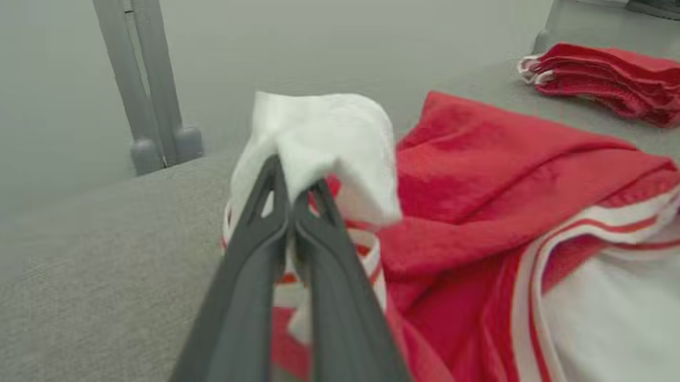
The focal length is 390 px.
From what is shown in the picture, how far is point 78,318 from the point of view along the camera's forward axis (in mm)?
189

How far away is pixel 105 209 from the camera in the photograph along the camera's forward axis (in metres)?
0.258

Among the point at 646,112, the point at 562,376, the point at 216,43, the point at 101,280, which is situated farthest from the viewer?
the point at 216,43

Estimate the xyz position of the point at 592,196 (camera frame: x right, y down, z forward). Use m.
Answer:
(0.098, 0.001, 0.168)

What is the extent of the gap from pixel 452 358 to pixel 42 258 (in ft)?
0.759

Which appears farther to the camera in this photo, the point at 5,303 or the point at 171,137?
the point at 171,137

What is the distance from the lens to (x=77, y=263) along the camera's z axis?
0.712 feet

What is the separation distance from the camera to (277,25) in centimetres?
58.4

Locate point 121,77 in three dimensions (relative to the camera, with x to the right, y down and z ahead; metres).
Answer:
(-0.299, -0.156, 0.486)

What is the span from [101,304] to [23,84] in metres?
0.393

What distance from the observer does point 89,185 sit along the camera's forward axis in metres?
0.539

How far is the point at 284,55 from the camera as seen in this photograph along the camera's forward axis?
2.046ft

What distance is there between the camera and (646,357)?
14.6 centimetres

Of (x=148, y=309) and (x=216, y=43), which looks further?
(x=216, y=43)

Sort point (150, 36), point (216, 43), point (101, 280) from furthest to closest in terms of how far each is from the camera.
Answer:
point (216, 43), point (150, 36), point (101, 280)

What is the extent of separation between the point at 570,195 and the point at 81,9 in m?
0.520

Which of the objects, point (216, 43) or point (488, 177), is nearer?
point (488, 177)

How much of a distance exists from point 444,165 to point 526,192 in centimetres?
3.5

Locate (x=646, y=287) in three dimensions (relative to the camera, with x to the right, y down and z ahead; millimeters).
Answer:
(111, 34, 161)

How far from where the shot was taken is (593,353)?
0.148 metres

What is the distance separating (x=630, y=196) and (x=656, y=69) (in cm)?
26.7

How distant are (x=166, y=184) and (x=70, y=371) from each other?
0.147m

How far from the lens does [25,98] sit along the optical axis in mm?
425
